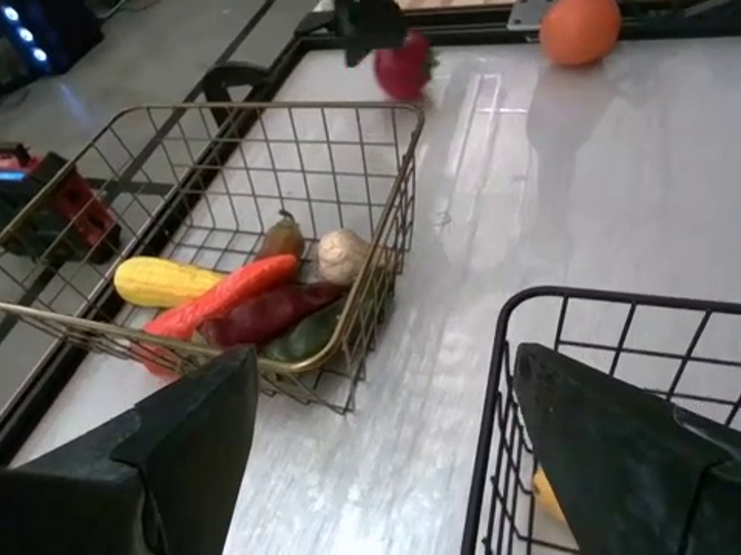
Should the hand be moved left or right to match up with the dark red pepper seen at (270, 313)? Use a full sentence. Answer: To reach the dark red pepper seen at (270, 313), the hand has to go left.
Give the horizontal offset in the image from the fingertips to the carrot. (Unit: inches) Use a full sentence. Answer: Laterally, the carrot lies away from the gripper tips by 2.5 in left.
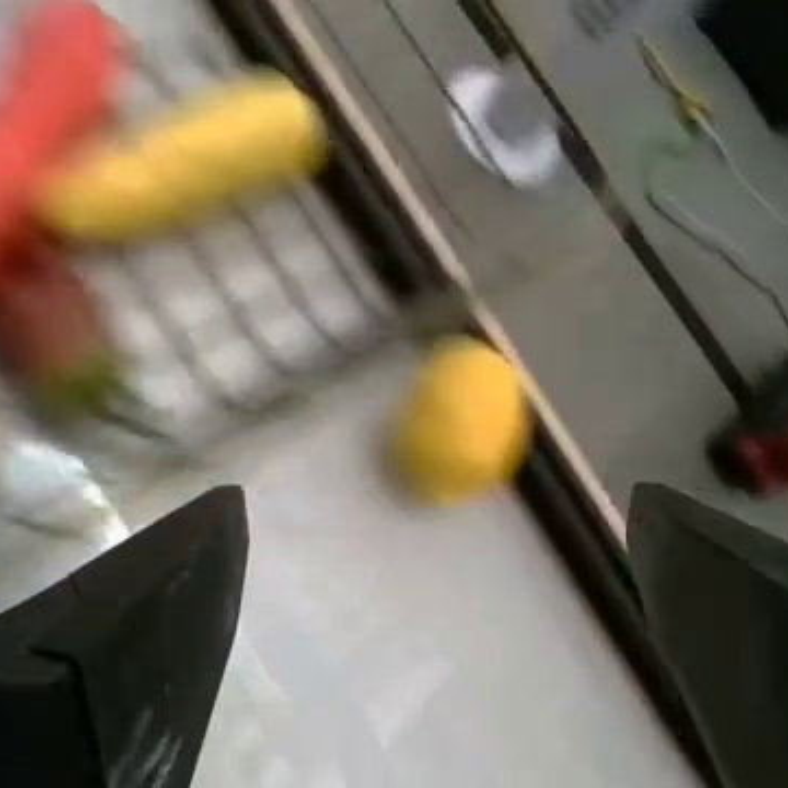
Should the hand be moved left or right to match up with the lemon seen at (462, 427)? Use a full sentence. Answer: To reach the lemon seen at (462, 427), the hand has to go right.
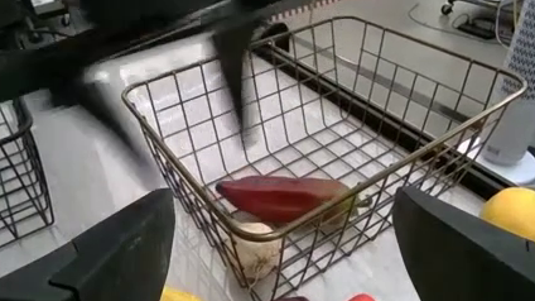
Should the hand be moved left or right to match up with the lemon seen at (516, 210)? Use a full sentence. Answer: To reach the lemon seen at (516, 210), the hand has to go right.
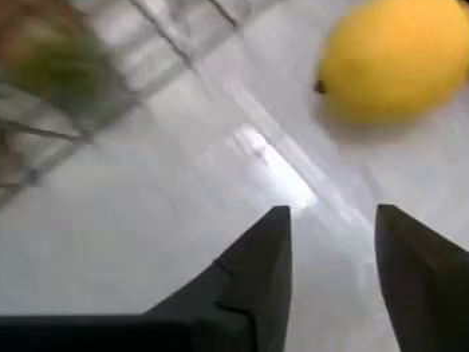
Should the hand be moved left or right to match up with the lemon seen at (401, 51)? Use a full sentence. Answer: To reach the lemon seen at (401, 51), the hand has to go right.
